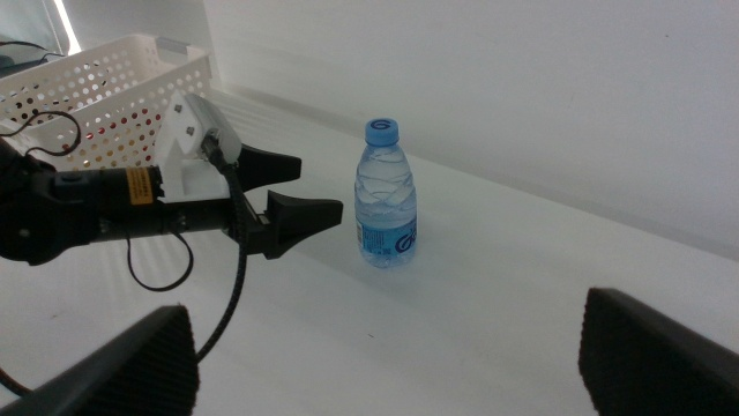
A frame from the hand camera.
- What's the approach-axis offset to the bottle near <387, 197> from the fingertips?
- 39.8 centimetres
